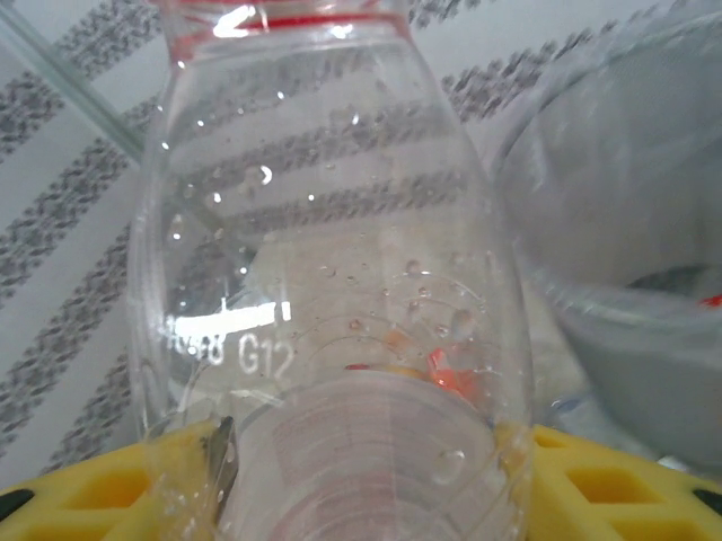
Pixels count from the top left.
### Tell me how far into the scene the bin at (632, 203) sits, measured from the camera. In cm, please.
40.5 centimeters

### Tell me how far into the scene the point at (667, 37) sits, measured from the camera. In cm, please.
32.5 centimeters

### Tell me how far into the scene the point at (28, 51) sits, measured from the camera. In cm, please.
71.5 centimeters

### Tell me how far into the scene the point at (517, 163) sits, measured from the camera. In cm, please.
33.0 centimeters

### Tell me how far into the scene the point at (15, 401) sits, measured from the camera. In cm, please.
67.8 centimeters

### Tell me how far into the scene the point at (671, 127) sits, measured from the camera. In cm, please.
36.2 centimeters

